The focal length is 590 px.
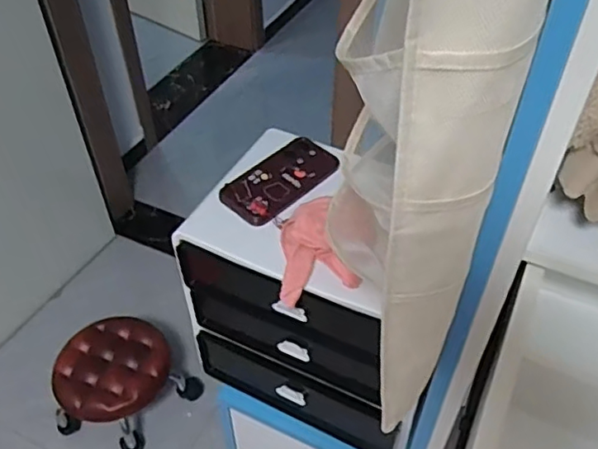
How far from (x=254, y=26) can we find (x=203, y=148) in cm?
69.1

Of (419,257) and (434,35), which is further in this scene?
(419,257)

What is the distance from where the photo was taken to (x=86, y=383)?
1.337 m

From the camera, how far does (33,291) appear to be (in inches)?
62.84

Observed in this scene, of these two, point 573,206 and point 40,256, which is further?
point 40,256

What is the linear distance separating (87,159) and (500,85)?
4.984 ft

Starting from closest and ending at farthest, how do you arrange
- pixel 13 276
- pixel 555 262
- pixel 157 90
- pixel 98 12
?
pixel 555 262 < pixel 13 276 < pixel 98 12 < pixel 157 90

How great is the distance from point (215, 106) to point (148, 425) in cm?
152.8

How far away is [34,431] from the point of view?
1.425 meters

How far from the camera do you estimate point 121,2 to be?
1.834 m

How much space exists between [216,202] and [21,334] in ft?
3.486

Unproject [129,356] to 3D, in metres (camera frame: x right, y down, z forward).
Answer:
(-0.395, 0.308, 1.369)

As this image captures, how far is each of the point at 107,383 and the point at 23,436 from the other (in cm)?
28.7

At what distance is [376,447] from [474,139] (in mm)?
606

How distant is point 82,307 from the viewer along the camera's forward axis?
165.1 centimetres

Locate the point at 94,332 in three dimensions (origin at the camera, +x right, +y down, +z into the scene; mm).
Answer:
(-493, 260, 1420)

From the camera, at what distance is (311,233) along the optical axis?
26.58 inches

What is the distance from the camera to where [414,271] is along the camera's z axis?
43.1 centimetres

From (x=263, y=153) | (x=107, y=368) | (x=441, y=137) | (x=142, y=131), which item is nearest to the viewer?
(x=441, y=137)

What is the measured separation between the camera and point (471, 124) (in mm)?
340

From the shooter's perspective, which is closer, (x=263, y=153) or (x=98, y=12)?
(x=263, y=153)

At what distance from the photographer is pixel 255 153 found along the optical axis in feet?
2.650

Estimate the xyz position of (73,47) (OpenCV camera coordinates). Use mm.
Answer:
(-595, -468, 1555)
